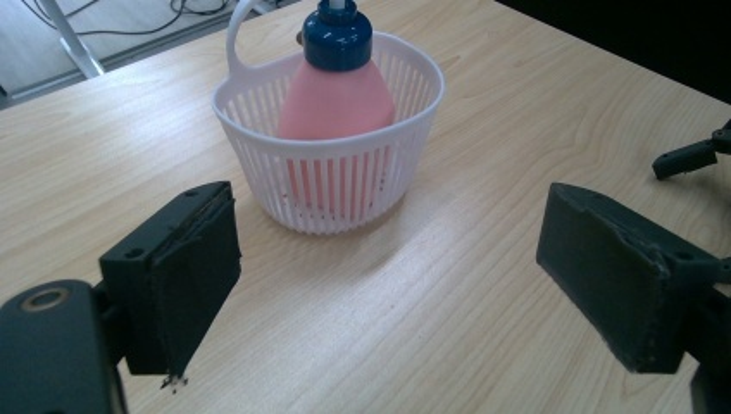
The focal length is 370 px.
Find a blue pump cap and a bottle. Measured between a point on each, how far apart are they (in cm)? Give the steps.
Blue pump cap: at (337, 30), depth ~ 18.9 cm
Bottle: at (338, 100), depth ~ 20.5 cm
Offset in the image plane ~ 3.2 cm
Depth offset = 20.5 - 18.9 = 1.6 cm
Straight-line distance = sqrt(offset in the image plane**2 + depth offset**2) = sqrt(3.2**2 + 1.6**2) = 3.6 cm
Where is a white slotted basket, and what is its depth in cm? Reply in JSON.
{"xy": [326, 185], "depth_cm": 22.1}
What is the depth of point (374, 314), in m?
0.24
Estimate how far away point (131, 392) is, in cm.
20.6
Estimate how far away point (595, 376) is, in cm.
21.9
